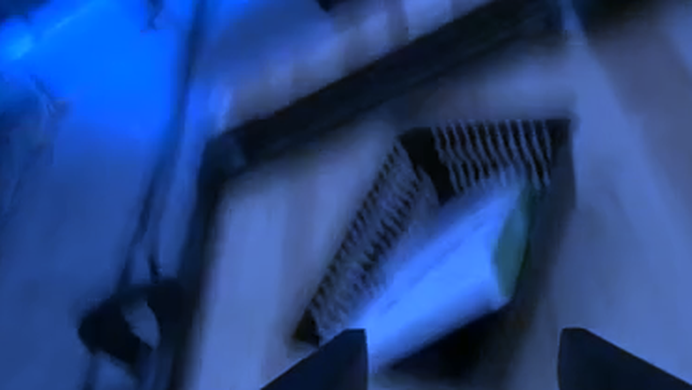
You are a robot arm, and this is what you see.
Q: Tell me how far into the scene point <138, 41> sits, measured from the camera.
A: 401 centimeters
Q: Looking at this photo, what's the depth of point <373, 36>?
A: 56 centimeters
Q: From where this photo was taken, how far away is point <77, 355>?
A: 214 centimeters
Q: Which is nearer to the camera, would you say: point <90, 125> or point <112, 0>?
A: point <90, 125>
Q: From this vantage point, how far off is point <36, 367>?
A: 223 centimeters
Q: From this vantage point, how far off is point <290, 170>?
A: 51 centimeters
